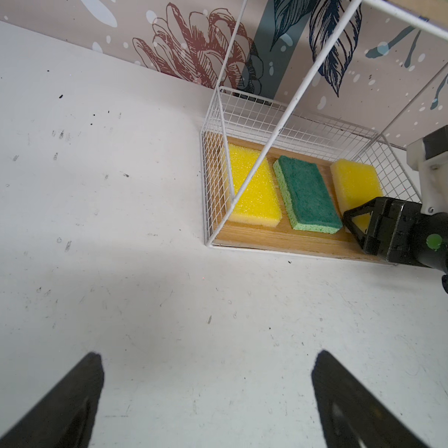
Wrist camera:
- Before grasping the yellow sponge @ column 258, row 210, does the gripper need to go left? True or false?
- False.
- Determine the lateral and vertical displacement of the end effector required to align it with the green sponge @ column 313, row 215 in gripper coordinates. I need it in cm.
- Go 14.8cm right and 6.1cm down.
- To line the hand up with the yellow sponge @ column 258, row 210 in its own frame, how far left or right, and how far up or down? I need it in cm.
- Move 6.9cm right and 4.5cm down.
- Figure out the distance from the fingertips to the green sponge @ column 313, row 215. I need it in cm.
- Looks like 29.0cm.
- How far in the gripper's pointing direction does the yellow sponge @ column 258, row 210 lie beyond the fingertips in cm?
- 22.2cm.
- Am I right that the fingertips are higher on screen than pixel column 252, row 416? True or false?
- True.
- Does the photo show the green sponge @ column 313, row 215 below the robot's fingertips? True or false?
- False.
